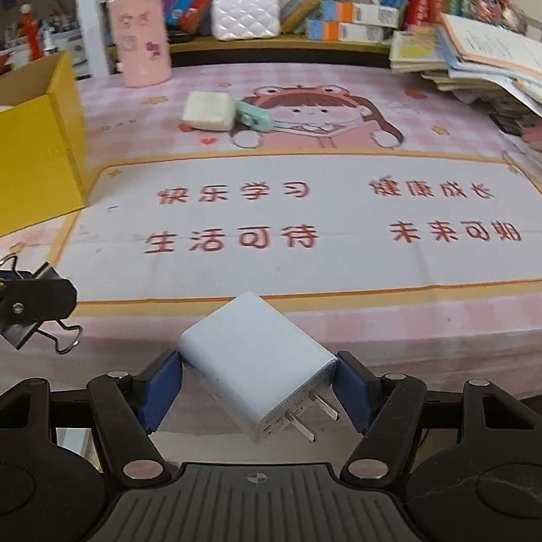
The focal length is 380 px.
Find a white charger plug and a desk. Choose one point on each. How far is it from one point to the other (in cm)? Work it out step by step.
White charger plug: at (255, 367), depth ≈ 12.5 cm
Desk: at (447, 326), depth ≈ 23.3 cm
Gap across the image ≈ 13.0 cm
Depth gap = 23.3 - 12.5 = 10.8 cm
Distance = √(gap across the image² + depth gap²) = √(13.0² + 10.8²) = 16.9 cm
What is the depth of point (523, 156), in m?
0.400
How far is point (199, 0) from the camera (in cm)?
61.6
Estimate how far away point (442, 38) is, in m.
0.497
